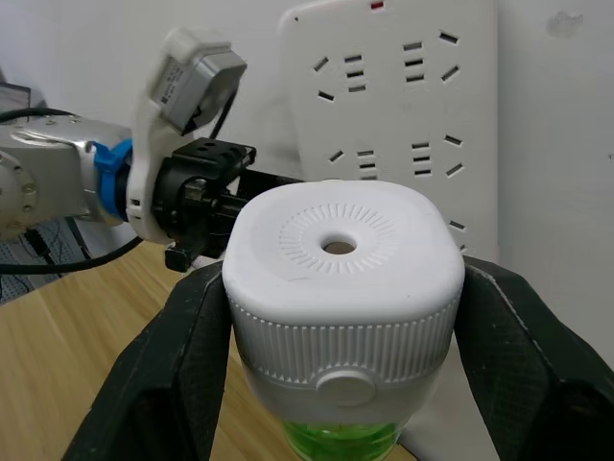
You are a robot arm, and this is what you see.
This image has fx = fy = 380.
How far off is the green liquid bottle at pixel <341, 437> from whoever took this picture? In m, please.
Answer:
0.09 meters
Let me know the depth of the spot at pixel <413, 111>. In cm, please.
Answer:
17 centimeters
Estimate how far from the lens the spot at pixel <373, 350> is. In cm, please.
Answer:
7 centimeters
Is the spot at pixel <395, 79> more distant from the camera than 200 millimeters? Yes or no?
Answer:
No
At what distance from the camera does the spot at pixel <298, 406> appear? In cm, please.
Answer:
8 centimeters
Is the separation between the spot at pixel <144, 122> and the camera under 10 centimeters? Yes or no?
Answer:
No
